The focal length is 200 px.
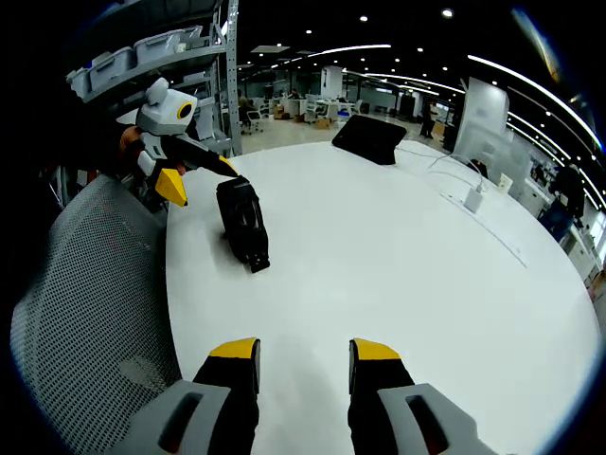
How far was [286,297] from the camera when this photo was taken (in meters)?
0.208

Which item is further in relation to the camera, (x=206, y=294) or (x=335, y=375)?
(x=206, y=294)

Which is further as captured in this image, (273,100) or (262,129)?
(273,100)

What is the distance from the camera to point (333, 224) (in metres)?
0.299

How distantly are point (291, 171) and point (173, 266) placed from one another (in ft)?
1.037

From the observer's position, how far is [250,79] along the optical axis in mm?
4227

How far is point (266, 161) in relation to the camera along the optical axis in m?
0.483

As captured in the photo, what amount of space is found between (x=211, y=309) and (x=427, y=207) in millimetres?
413

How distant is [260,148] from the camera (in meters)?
2.656

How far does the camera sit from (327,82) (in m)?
4.355

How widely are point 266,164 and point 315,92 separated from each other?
5965 millimetres

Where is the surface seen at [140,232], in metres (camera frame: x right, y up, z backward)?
(-0.267, 0.012, -0.247)

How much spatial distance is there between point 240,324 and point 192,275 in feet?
0.312

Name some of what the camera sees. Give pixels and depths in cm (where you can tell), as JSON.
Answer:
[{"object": "mesh chair", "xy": [94, 284]}, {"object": "tape measure", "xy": [243, 223], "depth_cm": 22.9}]

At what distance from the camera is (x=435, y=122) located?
392.3cm

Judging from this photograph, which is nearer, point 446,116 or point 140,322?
point 140,322

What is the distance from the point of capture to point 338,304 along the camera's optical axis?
20.2 cm

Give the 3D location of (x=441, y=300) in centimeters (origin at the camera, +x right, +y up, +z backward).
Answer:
(17.1, -7.5, -20.0)
